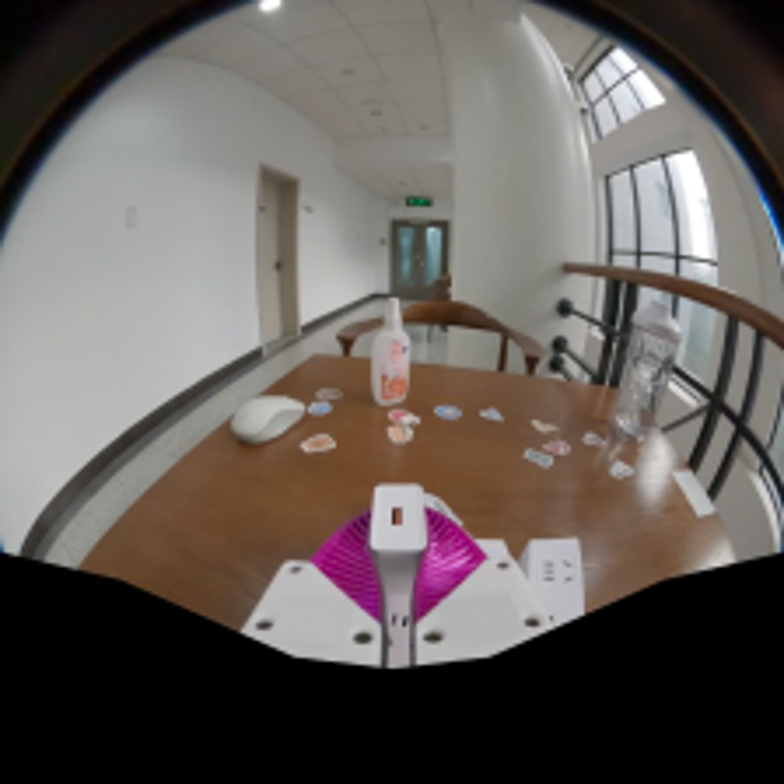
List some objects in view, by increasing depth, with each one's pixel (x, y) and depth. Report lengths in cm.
1. white power strip: [551, 565]; 16.0 cm
2. small sticker: [617, 470]; 29.3 cm
3. small sticker: [544, 460]; 32.4 cm
4. white computer mouse: [257, 421]; 33.7 cm
5. small sticker: [320, 442]; 35.6 cm
6. small sticker: [404, 432]; 38.3 cm
7. white spray bottle: [390, 355]; 41.1 cm
8. small sticker: [404, 418]; 41.6 cm
9. brown wooden chair: [428, 313]; 109.0 cm

